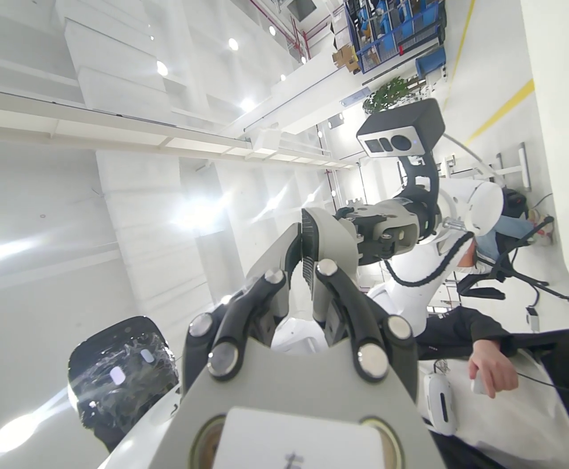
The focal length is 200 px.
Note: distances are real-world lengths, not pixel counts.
Distance (the point at 455,64, the point at 187,92): 5.19 m
the point at 261,239 vs the point at 455,64 nearer: the point at 455,64
depth reading for the point at 174,116: 4.12 m
Euclidean distance the point at 86,275 to the point at 174,116: 3.45 m
Euclidean the point at 430,339–the point at 103,312: 5.31 m
farther item, the point at 103,312 vs the point at 430,339: the point at 103,312
